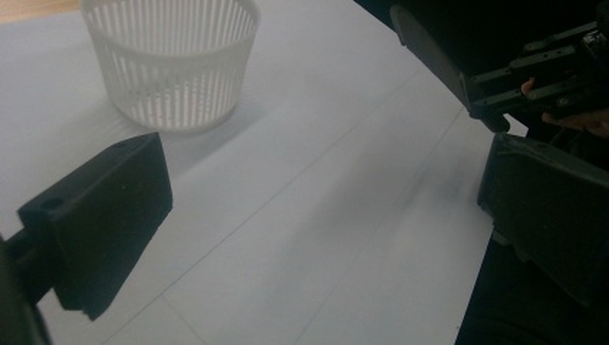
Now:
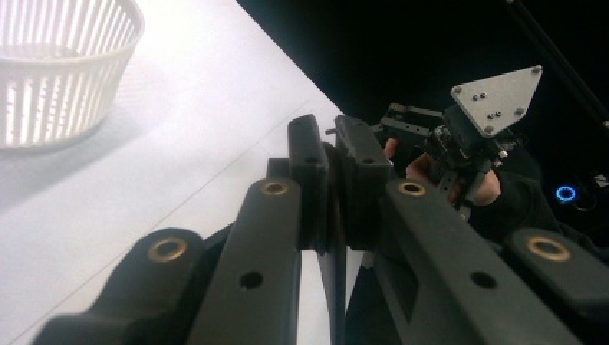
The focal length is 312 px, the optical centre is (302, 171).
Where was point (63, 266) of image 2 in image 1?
[217, 218]
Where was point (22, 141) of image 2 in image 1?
[183, 125]
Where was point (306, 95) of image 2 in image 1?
[414, 67]
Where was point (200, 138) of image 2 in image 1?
[314, 115]
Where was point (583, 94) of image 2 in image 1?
out of view
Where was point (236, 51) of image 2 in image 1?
[340, 34]
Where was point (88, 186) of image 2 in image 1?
[229, 158]
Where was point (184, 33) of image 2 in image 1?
[293, 26]
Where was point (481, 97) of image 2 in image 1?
out of view
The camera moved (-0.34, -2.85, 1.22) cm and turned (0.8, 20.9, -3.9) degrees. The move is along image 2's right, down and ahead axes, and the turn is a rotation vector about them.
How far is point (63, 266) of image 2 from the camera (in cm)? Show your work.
In image 1: (217, 218)
Lens distortion: small
Without the rotation = (217, 218) rotated by (-0.8, -20.9, 3.9) degrees = (70, 221)
Parallax in y = 221 - 266 = -45 px
Pixels from centre = 221 - 171 = 50 px
Depth = (focal length × move down - pixels from centre × move ahead) / parallax = (312 × (-2.85) - 50 × 1.22) / (-45) = (-889.2 - 61) / (-45) = -950.2 / (-45) = 21.1 cm
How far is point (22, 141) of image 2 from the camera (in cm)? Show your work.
In image 1: (183, 125)
Lens distortion: small
Without the rotation = (183, 125) rotated by (-0.8, -20.9, 3.9) degrees = (29, 104)
Parallax in y = 104 - 141 = -37 px
Pixels from centre = 104 - 171 = -67 px
Depth = (focal length × move down - pixels from centre × move ahead) / parallax = (312 × (-2.85) - (-67) × 1.22) / (-37) = (-889.2 - (-81.74)) / (-37) = -807.46 / (-37) = 21.8 cm
